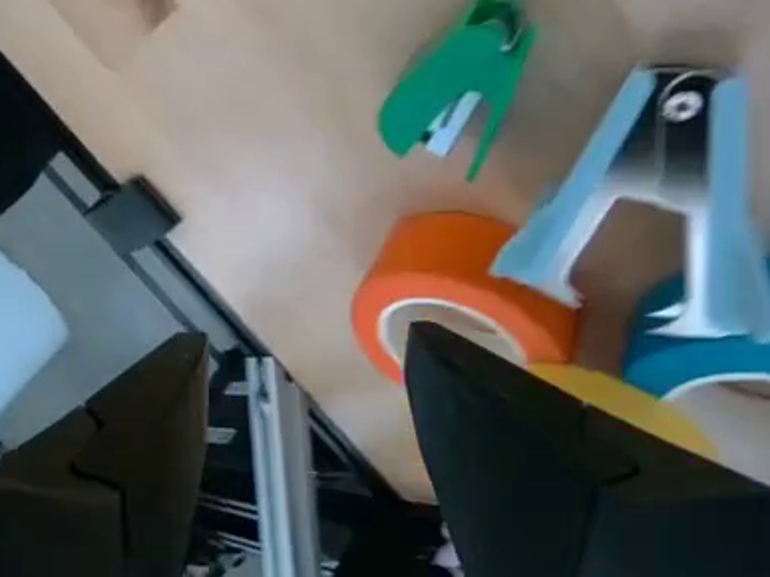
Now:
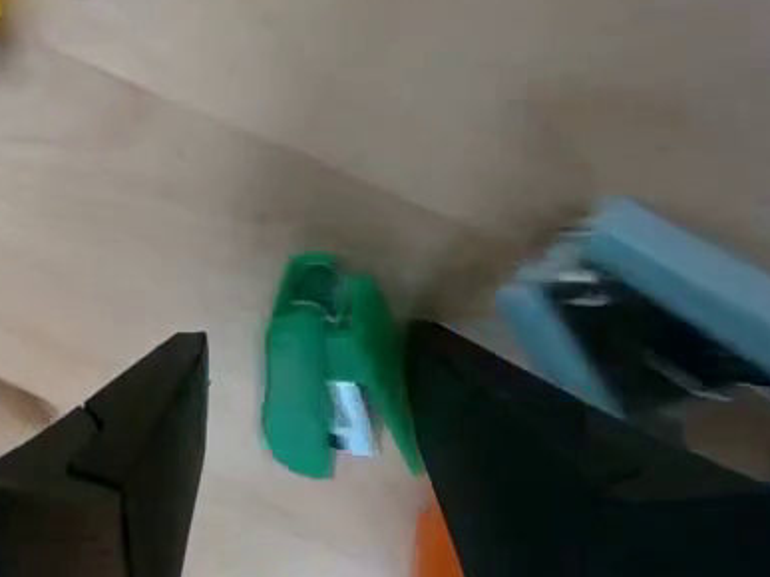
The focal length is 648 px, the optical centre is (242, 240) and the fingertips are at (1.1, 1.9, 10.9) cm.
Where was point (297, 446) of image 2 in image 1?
[401, 130]
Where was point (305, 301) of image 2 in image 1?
[497, 25]
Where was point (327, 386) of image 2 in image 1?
[466, 91]
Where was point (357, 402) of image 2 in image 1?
[466, 112]
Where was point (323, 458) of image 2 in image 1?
[408, 144]
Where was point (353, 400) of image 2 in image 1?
[465, 109]
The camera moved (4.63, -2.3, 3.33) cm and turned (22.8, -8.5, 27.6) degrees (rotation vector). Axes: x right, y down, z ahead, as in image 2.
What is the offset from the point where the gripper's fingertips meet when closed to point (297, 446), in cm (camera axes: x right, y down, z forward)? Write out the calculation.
Same point in image 1: (401, 130)
Lens distortion: small
With the camera's turn undone = (401, 130) rotated by (-22.8, 8.5, -27.6) degrees = (492, 295)
Parallax in x = 492 - 297 = 195 px
Pixels from centre = 492 - 242 = 250 px
Depth = (focal length · move right - pixels from centre · move ahead) / parallax = (648 · 4.63 - 250 · 3.33) / 195 = (3000.24 - 832.5) / 195 = 2167.74 / 195 = 11.1 cm
Right of the camera = (x - centre x) · depth / focal length = (297 - 242) · 11.1 / 648 = 0.9 cm
Down from the camera = (y - centre y) · depth / focal length = (446 - 240) · 11.1 / 648 = 3.5 cm
From the fingertips = (right, down, depth) - fingertips = (0.9, 3.5, 11.1) - (1.1, 1.9, 10.9) = (-0.2, 1.6, 0.2) cm
If I closed now, would that point be between the fingertips? maybe
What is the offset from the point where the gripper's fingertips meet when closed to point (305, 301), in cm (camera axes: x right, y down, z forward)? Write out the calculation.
Same point in image 1: (497, 25)
Lens distortion: small
With the camera's turn undone = (497, 25) rotated by (-22.8, 8.5, -27.6) degrees = (517, 164)
Parallax in x = 517 - 305 = 212 px
Pixels from centre = 517 - 242 = 275 px
Depth = (focal length · move right - pixels from centre · move ahead) / parallax = (648 · 4.63 - 275 · 3.33) / 212 = (3000.24 - 915.75) / 212 = 2084.49 / 212 = 9.8 cm
Right of the camera = (x - centre x) · depth / focal length = (305 - 242) · 9.8 / 648 = 1.0 cm
Down from the camera = (y - centre y) · depth / focal length = (301 - 240) · 9.8 / 648 = 0.9 cm
From the fingertips = (right, down, depth) - fingertips = (1.0, 0.9, 9.8) - (1.1, 1.9, 10.9) = (-0.1, -1.0, -1.1) cm
If I closed now, would that point be between the fingertips? maybe
